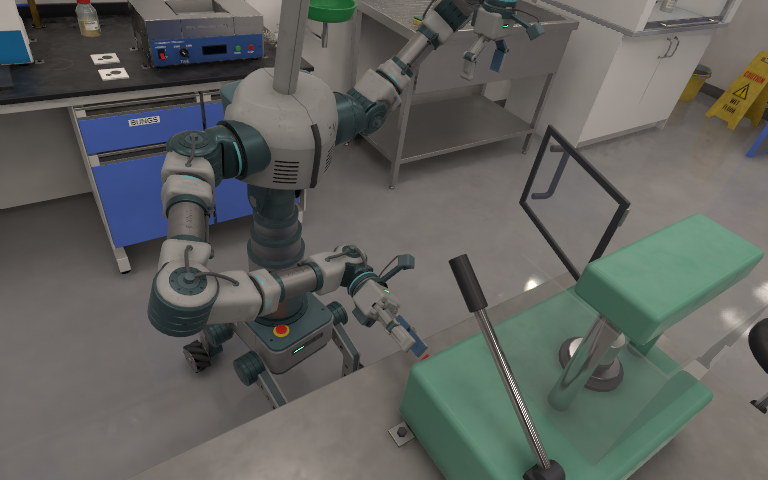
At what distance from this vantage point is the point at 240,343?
74.41 inches

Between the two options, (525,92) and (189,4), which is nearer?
(189,4)

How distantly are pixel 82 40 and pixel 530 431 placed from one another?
2041mm

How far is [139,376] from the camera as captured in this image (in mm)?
1727

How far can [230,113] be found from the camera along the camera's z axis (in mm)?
1008

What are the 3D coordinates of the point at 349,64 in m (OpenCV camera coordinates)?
(-0.203, -1.032, 2.850)

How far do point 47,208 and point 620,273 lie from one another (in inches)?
102.71

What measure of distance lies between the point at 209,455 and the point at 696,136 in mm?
4572

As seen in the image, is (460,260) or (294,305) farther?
(294,305)

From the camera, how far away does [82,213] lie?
2.345m

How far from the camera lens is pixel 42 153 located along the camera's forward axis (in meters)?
2.077

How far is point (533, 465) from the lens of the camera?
63.2 cm

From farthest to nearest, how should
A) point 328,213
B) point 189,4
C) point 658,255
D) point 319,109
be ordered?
point 328,213
point 189,4
point 319,109
point 658,255

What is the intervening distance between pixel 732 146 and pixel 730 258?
4.251 m

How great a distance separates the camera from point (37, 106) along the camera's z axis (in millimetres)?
1489

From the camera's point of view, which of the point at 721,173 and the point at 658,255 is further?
the point at 721,173

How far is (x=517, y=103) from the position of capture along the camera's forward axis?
3.772 metres

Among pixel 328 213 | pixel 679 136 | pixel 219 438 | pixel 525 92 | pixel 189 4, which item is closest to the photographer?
pixel 219 438

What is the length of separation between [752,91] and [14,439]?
17.699 ft

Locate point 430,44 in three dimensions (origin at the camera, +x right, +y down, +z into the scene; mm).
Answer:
(116, -486, 1206)

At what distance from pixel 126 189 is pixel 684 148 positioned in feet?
12.972

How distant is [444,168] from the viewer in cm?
312.0

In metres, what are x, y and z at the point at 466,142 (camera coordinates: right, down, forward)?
(0.511, -0.604, 3.002)
